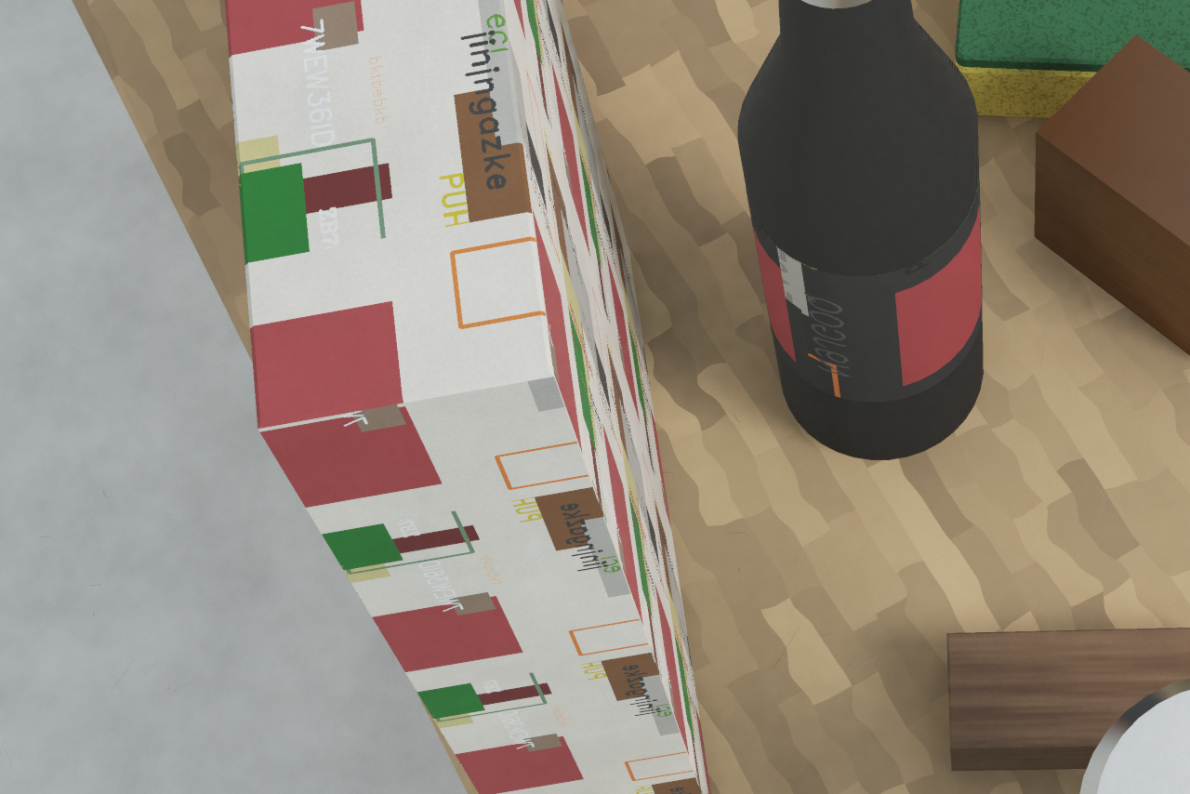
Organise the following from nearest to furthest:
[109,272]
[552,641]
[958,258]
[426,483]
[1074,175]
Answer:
[426,483]
[552,641]
[958,258]
[1074,175]
[109,272]

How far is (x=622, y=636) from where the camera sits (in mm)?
590

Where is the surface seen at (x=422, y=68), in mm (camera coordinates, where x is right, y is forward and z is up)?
(-32, 504, 62)

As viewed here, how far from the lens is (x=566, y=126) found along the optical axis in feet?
2.060

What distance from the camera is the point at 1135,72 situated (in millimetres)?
754

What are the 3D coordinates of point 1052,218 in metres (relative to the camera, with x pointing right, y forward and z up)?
(0.134, 0.785, 0.052)

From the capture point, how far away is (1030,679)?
0.724m

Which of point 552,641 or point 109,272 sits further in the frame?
point 109,272

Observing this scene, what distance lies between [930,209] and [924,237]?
1.2cm

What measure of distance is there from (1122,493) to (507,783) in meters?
0.209

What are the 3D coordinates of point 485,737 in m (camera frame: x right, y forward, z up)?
(-0.026, 0.637, -0.081)

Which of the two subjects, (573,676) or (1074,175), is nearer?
(573,676)

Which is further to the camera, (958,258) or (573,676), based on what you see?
(958,258)

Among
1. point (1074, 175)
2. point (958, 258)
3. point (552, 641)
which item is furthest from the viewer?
point (1074, 175)

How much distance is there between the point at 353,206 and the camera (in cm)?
49.3

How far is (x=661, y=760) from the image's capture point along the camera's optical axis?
669 mm

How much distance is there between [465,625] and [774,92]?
158mm

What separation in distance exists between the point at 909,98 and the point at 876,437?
156 millimetres

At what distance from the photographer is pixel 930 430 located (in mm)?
769

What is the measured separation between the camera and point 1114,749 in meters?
0.622

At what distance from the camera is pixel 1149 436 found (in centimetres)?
77.2

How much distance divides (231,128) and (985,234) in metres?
0.243

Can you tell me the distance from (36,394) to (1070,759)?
0.946 metres
